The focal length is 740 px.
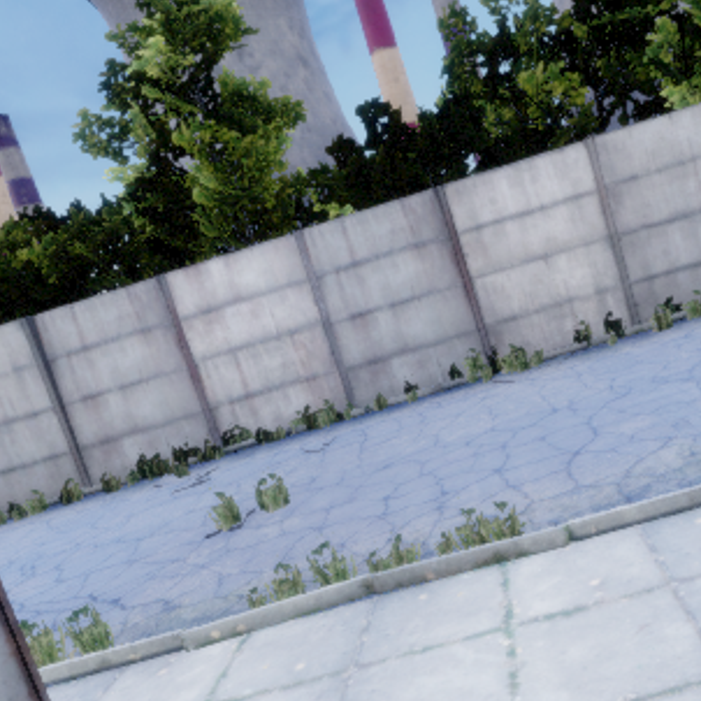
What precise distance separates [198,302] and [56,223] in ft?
18.7

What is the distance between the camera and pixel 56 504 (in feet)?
52.3

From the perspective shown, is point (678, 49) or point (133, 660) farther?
point (678, 49)

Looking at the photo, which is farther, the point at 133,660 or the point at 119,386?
the point at 119,386

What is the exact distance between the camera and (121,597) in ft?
25.5

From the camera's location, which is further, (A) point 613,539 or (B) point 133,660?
(B) point 133,660

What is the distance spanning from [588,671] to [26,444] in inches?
589

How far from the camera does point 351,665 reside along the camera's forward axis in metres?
4.57

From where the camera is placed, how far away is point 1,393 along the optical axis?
1633cm

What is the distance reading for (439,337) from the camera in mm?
14569

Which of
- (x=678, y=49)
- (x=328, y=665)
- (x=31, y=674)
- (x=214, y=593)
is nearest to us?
(x=31, y=674)

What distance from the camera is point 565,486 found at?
643 cm

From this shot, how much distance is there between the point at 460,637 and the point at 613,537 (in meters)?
1.40

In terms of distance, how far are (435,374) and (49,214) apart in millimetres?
10159

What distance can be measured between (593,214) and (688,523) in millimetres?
9853

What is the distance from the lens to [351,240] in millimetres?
14665

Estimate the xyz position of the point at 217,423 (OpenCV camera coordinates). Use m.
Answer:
(-2.60, 1.51, 15.61)

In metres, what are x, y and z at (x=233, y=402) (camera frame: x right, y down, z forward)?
(-2.26, 1.08, 15.51)

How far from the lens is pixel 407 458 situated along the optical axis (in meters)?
9.61

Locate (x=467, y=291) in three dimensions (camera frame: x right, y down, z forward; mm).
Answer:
(2342, -1143, 14315)

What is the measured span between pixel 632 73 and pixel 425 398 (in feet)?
35.8

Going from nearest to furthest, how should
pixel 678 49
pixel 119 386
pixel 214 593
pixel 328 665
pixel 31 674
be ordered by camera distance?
pixel 31 674 < pixel 328 665 < pixel 214 593 < pixel 119 386 < pixel 678 49

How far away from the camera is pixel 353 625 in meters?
5.13
